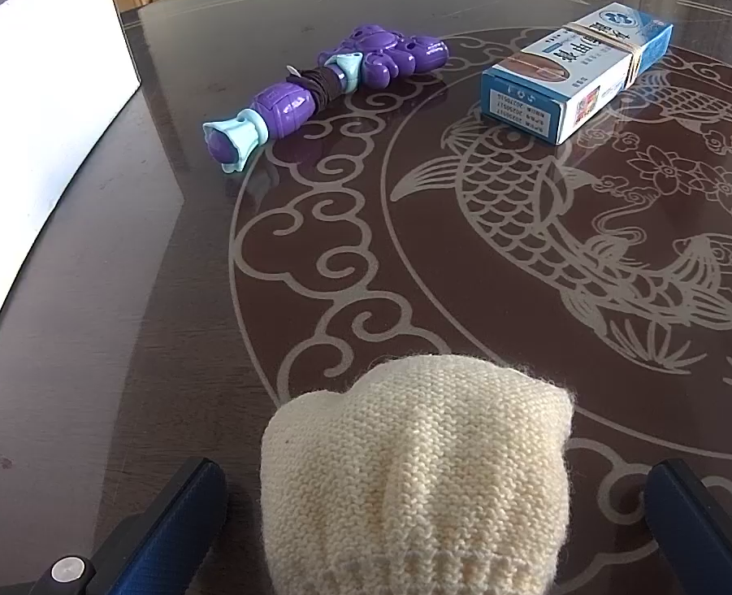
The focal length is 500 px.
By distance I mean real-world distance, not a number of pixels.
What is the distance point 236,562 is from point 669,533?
0.100m

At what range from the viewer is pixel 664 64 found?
238 mm

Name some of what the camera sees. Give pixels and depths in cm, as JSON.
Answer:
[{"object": "cream knitted glove", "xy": [414, 504], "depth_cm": 7.2}]

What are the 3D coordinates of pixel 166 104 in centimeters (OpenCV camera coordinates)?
(-11.6, -10.9, 25.2)

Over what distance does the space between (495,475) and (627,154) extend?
0.544 feet

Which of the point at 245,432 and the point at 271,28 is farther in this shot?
the point at 271,28

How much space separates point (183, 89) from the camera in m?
0.261

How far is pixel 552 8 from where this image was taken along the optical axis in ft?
0.981

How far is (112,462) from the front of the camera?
12.3 cm

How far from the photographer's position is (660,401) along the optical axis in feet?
0.375

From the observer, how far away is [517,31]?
0.269 metres

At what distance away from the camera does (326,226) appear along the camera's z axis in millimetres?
170

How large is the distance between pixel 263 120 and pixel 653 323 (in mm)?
162

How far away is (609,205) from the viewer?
6.41 inches

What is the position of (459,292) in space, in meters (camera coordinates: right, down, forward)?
(0.028, -0.002, 0.145)

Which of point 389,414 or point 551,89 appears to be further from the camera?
point 551,89

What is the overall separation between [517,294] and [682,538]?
0.084m
